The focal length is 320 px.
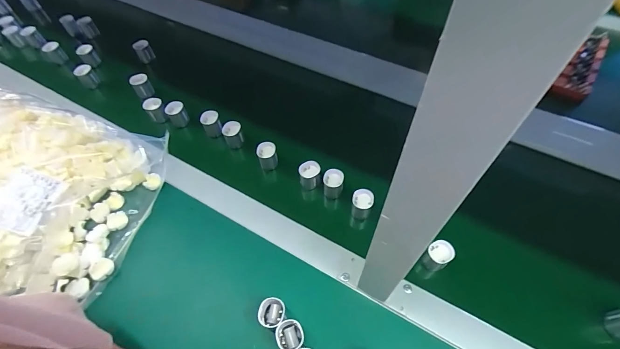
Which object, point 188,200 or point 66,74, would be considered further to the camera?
point 66,74

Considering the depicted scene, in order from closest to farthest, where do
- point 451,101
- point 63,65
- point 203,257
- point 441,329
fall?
point 451,101, point 441,329, point 203,257, point 63,65

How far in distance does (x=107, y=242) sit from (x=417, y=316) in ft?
1.374

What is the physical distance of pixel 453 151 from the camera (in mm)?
141

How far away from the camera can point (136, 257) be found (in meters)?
0.430

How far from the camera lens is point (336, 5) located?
1086 millimetres

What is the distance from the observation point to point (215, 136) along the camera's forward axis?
0.558 m

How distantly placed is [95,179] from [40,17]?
2.592 feet

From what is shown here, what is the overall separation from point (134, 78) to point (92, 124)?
158 millimetres

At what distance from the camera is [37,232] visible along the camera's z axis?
1.326ft

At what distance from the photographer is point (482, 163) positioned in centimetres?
13.7

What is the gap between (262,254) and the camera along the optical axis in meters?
0.422

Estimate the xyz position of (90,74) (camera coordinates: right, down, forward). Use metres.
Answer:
(-0.444, -0.202, 0.640)

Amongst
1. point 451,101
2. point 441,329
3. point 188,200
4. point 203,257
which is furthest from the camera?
point 188,200

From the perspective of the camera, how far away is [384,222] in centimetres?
22.1

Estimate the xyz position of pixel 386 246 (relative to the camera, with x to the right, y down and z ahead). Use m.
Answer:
(0.060, 0.056, 0.247)

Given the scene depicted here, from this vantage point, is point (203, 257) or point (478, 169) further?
point (203, 257)

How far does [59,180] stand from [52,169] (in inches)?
1.05

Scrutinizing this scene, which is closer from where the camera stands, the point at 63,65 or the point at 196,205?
the point at 196,205

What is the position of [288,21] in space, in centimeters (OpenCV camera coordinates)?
(-8.0, -57.5, 118.6)

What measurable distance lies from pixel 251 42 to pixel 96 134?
0.389m

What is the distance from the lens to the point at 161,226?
17.74 inches

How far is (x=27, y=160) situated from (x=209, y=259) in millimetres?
299
